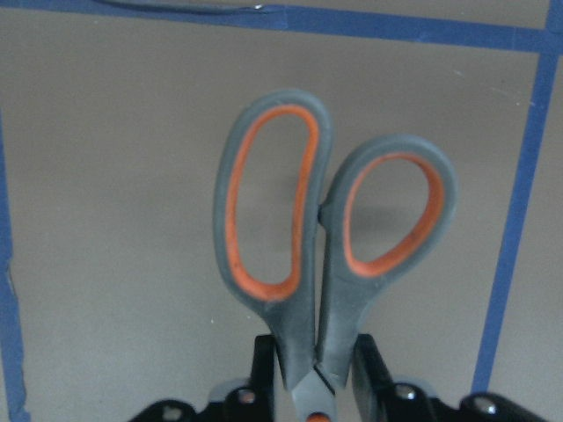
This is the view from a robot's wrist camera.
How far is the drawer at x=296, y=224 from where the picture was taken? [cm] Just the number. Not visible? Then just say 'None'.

None

